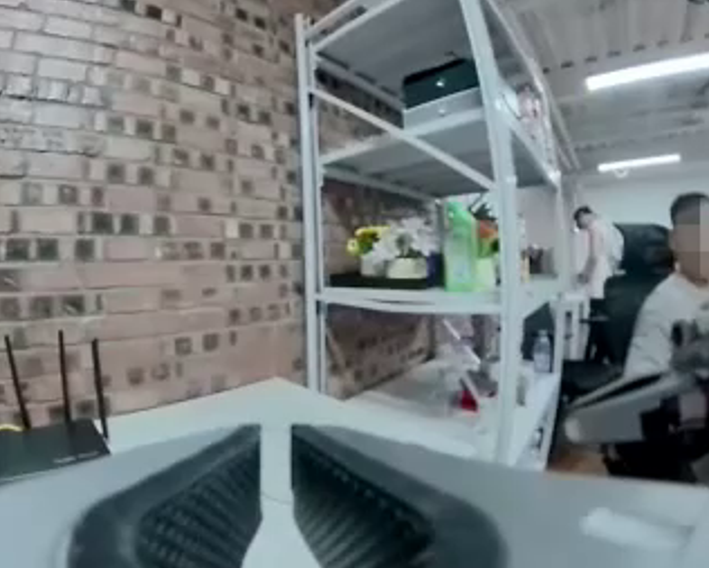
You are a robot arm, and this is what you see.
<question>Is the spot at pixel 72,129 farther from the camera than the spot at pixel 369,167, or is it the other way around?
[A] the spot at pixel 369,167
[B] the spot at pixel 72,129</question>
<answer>[A]</answer>
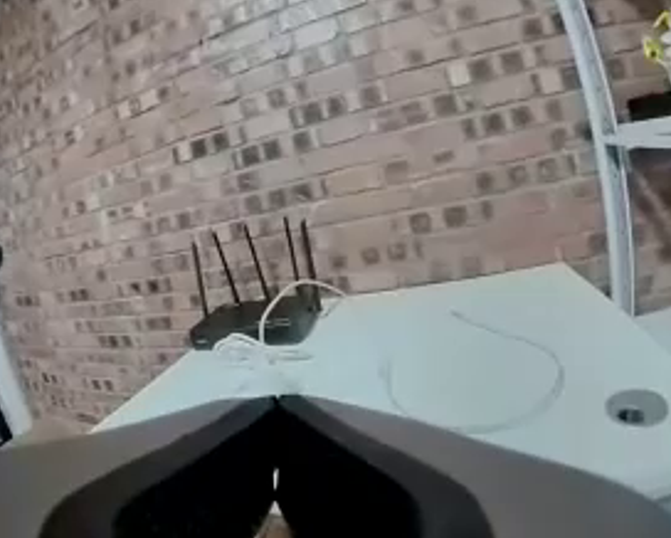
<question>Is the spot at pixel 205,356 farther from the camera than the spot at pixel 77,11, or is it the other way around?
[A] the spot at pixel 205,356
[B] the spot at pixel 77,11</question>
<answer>[B]</answer>
